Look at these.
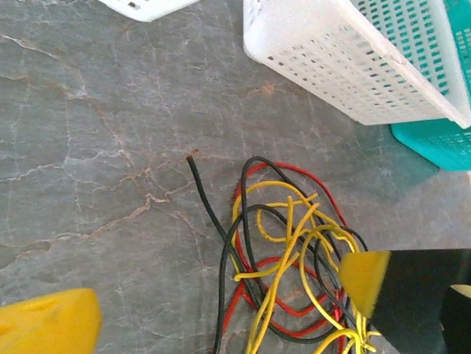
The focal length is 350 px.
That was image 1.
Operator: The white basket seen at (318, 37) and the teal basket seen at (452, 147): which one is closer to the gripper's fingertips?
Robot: the white basket
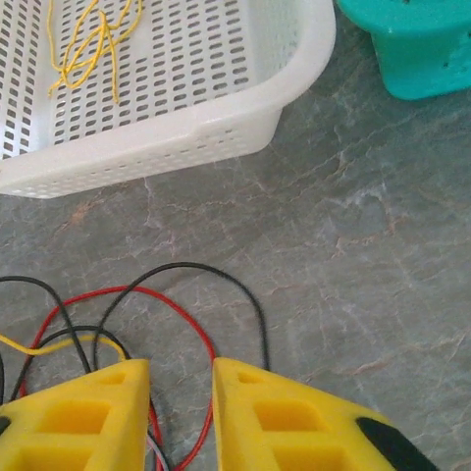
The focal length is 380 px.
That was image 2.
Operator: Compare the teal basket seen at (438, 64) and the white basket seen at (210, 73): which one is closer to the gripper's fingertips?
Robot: the teal basket
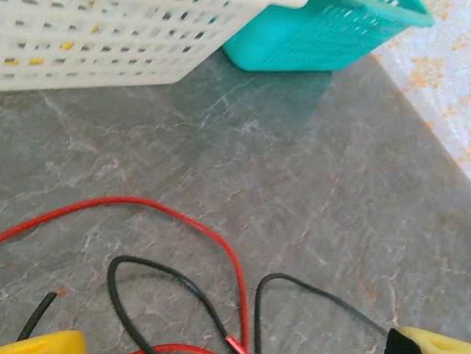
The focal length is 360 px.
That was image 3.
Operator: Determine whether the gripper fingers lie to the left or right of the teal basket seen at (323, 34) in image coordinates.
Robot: left
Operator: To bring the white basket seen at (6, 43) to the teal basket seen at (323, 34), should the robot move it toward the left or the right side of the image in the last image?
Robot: right
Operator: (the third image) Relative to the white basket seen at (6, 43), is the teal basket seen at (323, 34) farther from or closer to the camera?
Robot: farther
